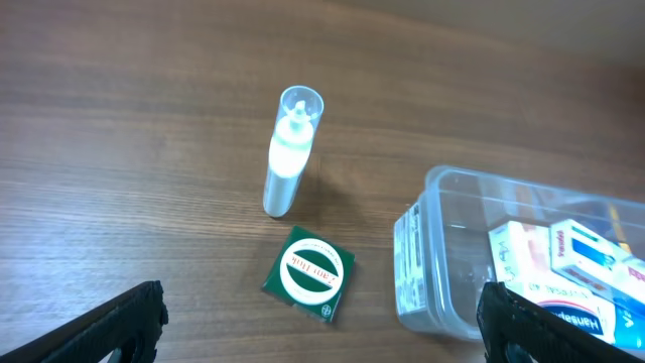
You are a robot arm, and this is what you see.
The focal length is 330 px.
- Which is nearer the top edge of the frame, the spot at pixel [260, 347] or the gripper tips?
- The gripper tips
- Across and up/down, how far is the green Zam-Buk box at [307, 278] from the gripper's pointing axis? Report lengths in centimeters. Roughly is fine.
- Left 1 centimeter, down 13 centimeters
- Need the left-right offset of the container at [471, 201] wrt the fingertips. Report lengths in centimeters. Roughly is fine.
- Right 14 centimeters
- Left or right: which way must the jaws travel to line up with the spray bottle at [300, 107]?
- Left
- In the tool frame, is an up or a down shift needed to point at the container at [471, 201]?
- Down
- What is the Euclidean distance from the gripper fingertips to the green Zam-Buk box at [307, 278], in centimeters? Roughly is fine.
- 19 centimeters
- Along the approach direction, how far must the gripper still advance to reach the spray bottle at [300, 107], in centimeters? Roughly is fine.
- 15 centimeters
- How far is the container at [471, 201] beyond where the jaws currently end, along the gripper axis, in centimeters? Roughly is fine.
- 21 centimeters
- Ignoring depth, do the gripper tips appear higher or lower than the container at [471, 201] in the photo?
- Lower
